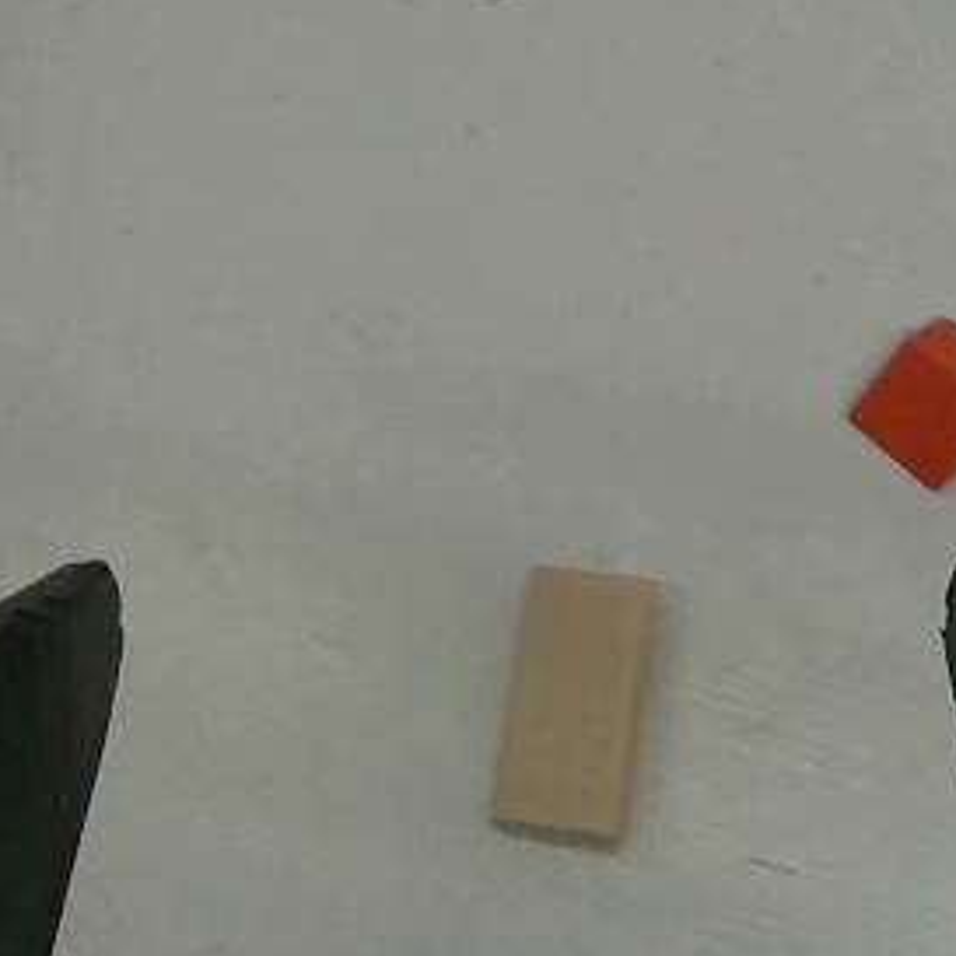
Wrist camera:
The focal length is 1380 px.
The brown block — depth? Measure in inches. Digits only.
12.5
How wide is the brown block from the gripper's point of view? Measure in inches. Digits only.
1.2
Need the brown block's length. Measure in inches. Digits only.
2.3
